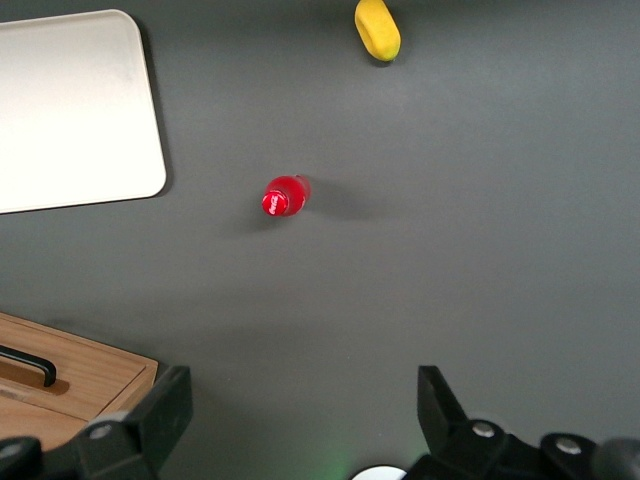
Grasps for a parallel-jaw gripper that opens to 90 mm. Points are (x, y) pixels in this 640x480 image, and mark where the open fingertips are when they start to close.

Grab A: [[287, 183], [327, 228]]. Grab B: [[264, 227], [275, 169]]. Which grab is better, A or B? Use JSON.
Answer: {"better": "B", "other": "slips"}

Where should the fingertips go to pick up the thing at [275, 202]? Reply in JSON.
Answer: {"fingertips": [[267, 172], [296, 224]]}

